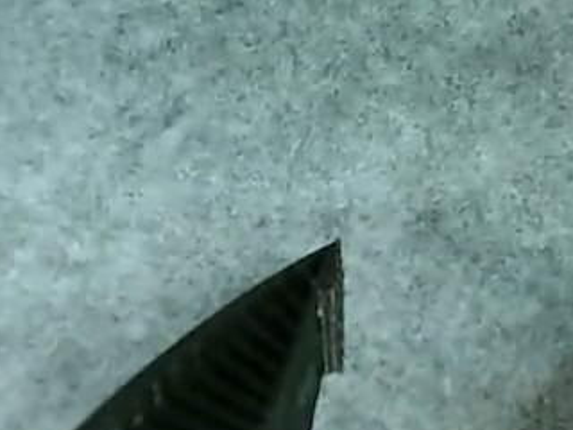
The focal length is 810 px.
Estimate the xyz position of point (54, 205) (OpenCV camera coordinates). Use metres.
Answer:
(-0.036, -0.002, 0.134)

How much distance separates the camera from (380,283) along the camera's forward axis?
5.51 inches

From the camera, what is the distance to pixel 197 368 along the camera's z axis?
0.332ft

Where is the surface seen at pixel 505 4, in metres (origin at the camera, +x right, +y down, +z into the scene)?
(0.036, -0.035, 0.130)

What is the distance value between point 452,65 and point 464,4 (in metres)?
0.010

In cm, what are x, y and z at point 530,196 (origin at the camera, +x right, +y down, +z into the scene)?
(4.3, -0.3, 13.8)

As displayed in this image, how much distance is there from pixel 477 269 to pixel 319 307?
0.127 feet

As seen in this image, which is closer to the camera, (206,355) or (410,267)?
(206,355)

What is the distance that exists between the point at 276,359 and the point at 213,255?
36mm

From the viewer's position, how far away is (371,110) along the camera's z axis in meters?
0.133

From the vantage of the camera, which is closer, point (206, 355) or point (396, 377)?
point (206, 355)

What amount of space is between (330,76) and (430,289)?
1.62 inches

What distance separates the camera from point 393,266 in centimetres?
13.9

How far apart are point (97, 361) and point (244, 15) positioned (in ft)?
0.202

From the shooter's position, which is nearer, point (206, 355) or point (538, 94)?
point (206, 355)

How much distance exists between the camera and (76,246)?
136 mm

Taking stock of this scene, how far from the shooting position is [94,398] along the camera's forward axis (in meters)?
0.142

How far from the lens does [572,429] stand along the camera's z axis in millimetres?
149

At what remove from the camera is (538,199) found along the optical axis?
0.138m

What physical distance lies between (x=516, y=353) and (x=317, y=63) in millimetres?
63

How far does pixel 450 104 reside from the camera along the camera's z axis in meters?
0.133
